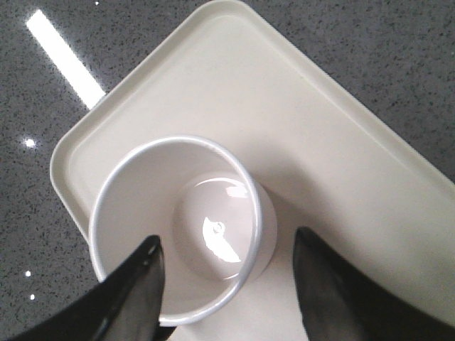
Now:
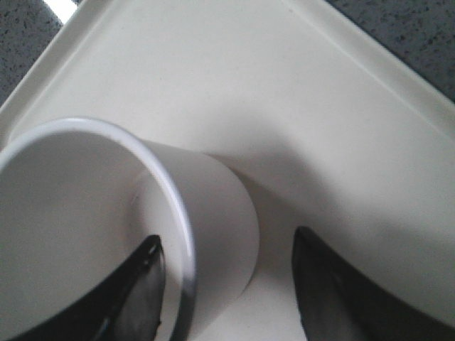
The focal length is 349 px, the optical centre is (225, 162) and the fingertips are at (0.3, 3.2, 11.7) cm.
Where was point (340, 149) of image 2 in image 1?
[335, 171]
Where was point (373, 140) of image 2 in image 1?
[357, 166]
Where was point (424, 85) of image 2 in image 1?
[390, 132]
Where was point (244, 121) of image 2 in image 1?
[267, 149]
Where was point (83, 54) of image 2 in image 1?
[140, 95]
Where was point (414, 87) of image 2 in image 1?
[384, 133]
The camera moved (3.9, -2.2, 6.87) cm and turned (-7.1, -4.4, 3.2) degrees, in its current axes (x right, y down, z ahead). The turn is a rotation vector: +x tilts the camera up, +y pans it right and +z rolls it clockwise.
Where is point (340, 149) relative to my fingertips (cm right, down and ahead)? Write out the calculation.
Same point in image 1: (335, 171)
Lens distortion: small
Corrected for the turn = (335, 171) rotated by (7.1, 4.4, -3.2) degrees = (365, 120)
Disparity in y = 120 − 149 = -29 px
Pixels from centre = 120 − 162 = -42 px
Depth = (focal length × move down − pixels from centre × move ahead) ÷ disparity = (349 × (-2.2) − (-42) × 6.87) ÷ (-29) = (-767.8 − (-288.54)) ÷ (-29) = -479.26 ÷ (-29) = 16.5 cm
Right of the camera = (x − centre x) × depth ÷ focal length = (340 − 225) × 16.5 ÷ 349 = 5.4 cm
Down from the camera = (y − centre y) × depth ÷ focal length = (149 − 162) × 16.5 ÷ 349 = -0.6 cm
Offset = (right, down, depth) − fingertips = (5.4, -0.6, 16.5) − (0.3, 3.2, 11.7) = (5.1, -3.8, 4.8) cm
Between the fingers? no
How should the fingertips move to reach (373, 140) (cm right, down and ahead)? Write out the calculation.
Same point in image 1: (357, 166)
Lens distortion: small
Corrected for the turn = (357, 166) rotated by (7.1, 4.4, -3.2) degrees = (389, 114)
Disparity in y = 114 − 140 = -26 px
Pixels from centre = 114 − 162 = -48 px
Depth = (focal length × move down − pixels from centre × move ahead) ÷ disparity = (349 × (-2.2) − (-48) × 6.87) ÷ (-26) = (-767.8 − (-329.76)) ÷ (-26) = -438.04 ÷ (-26) = 16.8 cm
Right of the camera = (x − centre x) × depth ÷ focal length = (373 − 225) × 16.8 ÷ 349 = 7.1 cm
Down from the camera = (y − centre y) × depth ÷ focal length = (140 − 162) × 16.8 ÷ 349 = -1.1 cm
Offset = (right, down, depth) − fingertips = (7.1, -1.1, 16.8) − (0.3, 3.2, 11.7) = (6.8, -4.3, 5.1) cm
Between the fingers? no
